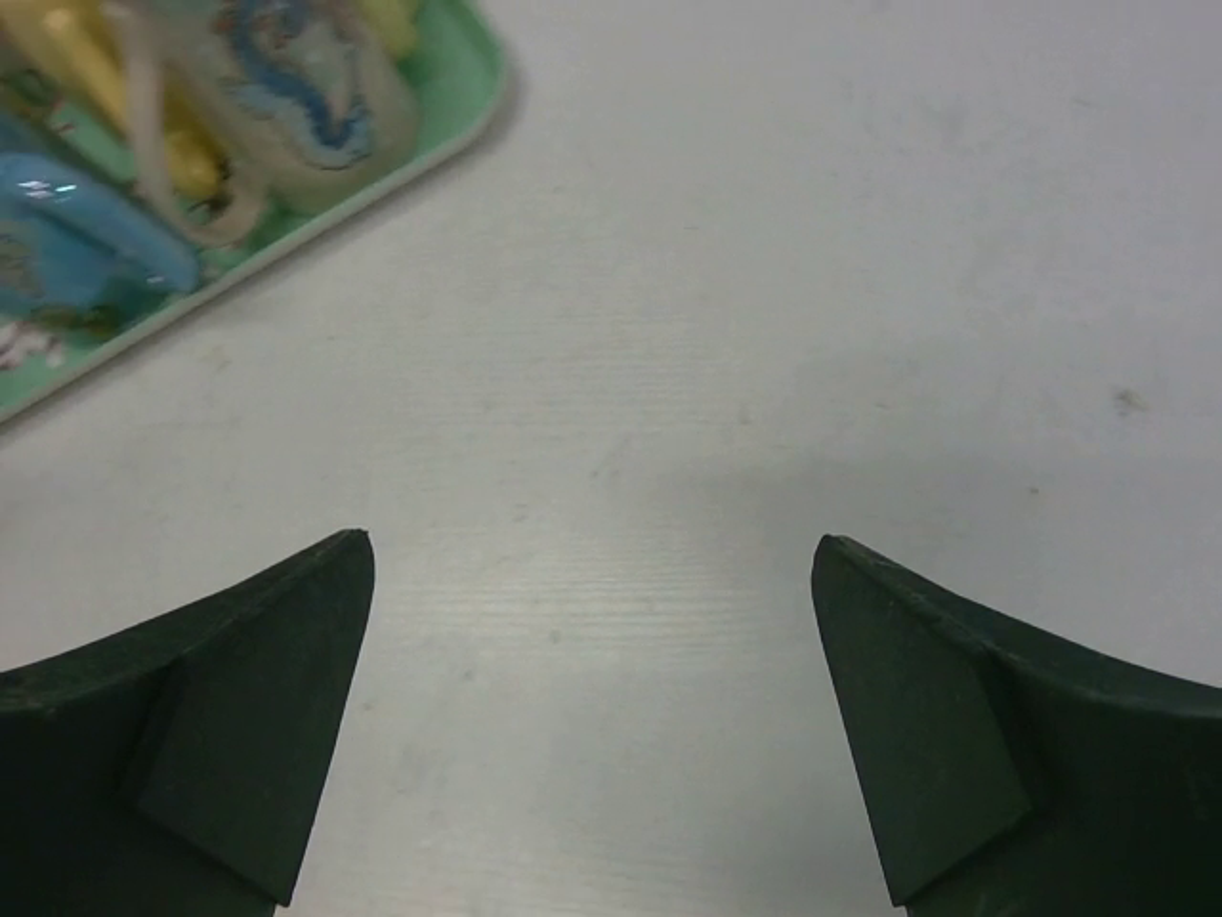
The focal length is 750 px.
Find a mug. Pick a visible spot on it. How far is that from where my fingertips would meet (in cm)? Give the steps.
Where the fingertips would meet: pixel (592, 550), depth ≈ 14.9 cm
Mug: pixel (312, 109), depth ≈ 32.1 cm
Forward = object depth - fingertip depth = 32.1 - 14.9 = 17.2 cm
Right of the fingertips ≈ -12.4 cm
Down from the fingertips ≈ -16.7 cm
Straight-line distance = √(forward² + right² + down²) = √(17.2² + (-12.4)² + (-16.7)²) = 27.0 cm
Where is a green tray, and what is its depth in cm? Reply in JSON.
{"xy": [455, 75], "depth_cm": 38.5}
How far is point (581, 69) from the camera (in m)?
0.38
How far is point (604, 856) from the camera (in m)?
0.27
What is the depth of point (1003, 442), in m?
0.29
